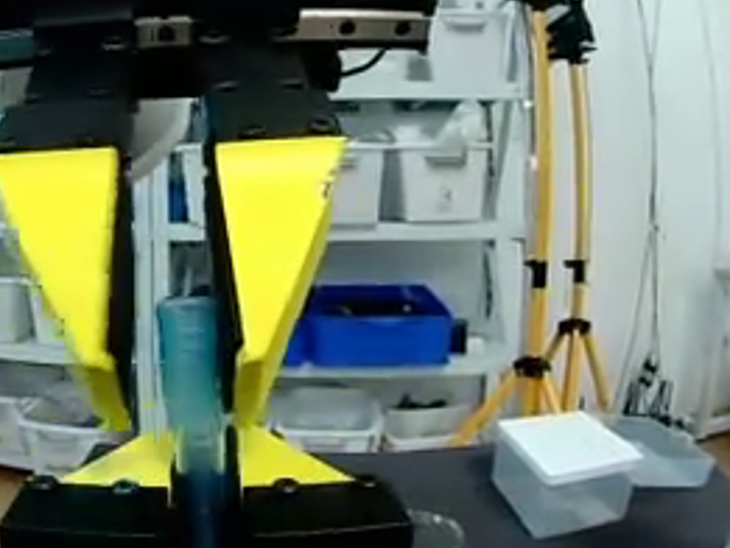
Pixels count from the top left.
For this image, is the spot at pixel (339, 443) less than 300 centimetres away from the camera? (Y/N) Y.
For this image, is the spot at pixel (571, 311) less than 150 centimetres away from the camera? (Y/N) N.
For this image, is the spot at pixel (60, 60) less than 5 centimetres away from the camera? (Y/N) N.
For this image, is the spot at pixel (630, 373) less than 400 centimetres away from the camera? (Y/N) Y.
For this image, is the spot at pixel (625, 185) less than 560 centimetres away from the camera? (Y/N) Y.
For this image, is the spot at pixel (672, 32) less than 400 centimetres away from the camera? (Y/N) Y.
